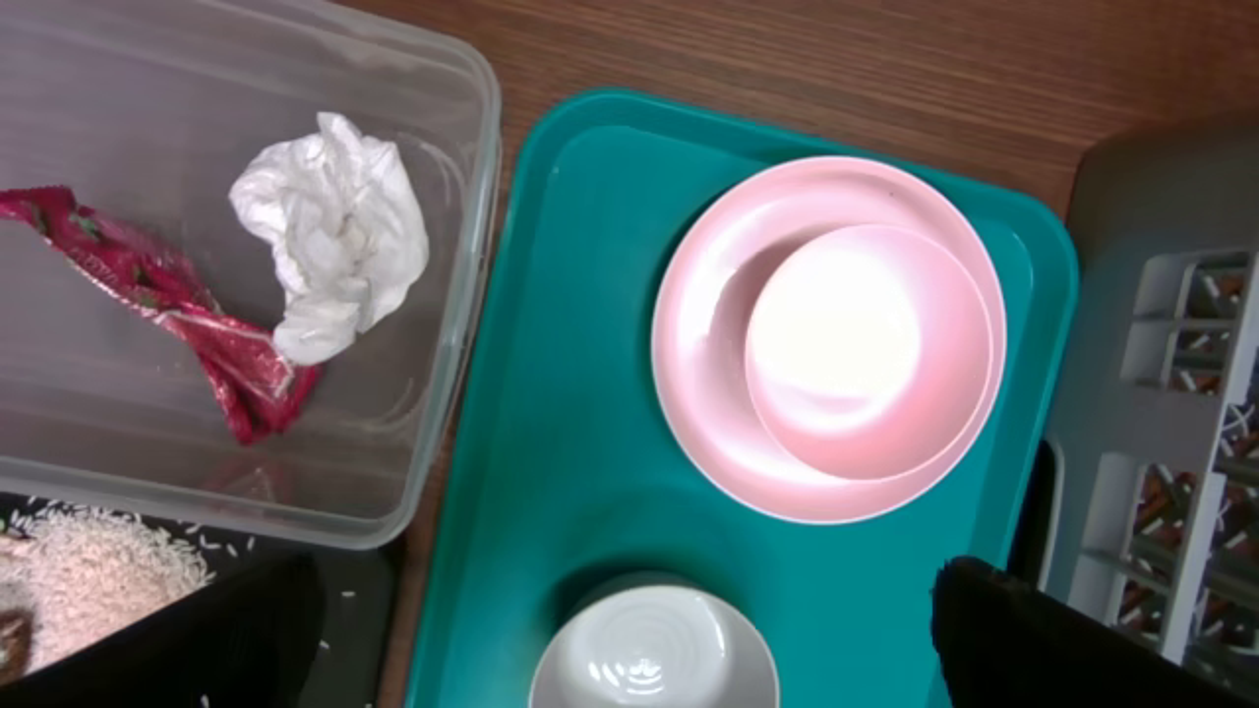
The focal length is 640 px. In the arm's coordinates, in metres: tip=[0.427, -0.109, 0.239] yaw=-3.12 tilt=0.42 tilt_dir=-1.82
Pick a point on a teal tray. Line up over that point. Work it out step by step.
Teal tray: at (583, 504)
Where the gripper would land: (576, 394)
Error right in the image: about 0.004 m
Error up in the image: about -0.059 m
Image right, in the arm's axes = (cos(yaw), sin(yaw)) = (cos(-3.12), sin(-3.12)) = (-1.000, -0.022)
Image up, in the arm's axes = (-sin(yaw), cos(yaw)) = (0.022, -1.000)
Move = error right * image right + error up * image up = 0.004 * (-1.000, -0.022) + (-0.059) * (0.022, -1.000) = (-0.005, 0.059) m
New position = tip + move = (0.427, -0.109) + (-0.005, 0.059) = (0.422, -0.050) m
Length of the move = sqrt((-0.005)^2 + 0.059^2) = 0.059 m
Lined up before the move (within 0.02 m)? 0.059 >= 0.02, so no
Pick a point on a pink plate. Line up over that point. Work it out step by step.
Pink plate: at (815, 195)
Where the gripper would land: (576, 394)
Error right in the image: about 0.118 m
Error up in the image: about 0.101 m
Image right, in the arm's axes = (cos(yaw), sin(yaw)) = (cos(-3.12), sin(-3.12)) = (-1.000, -0.022)
Image up, in the arm's axes = (-sin(yaw), cos(yaw)) = (0.022, -1.000)
Move = error right * image right + error up * image up = 0.118 * (-1.000, -0.022) + 0.101 * (0.022, -1.000) = (-0.116, -0.104) m
New position = tip + move = (0.427, -0.109) + (-0.116, -0.104) = (0.311, -0.213) m
Length of the move = sqrt((-0.116)^2 + (-0.104)^2) = 0.156 m
Lined up before the move (within 0.02 m)? 0.156 >= 0.02, so no
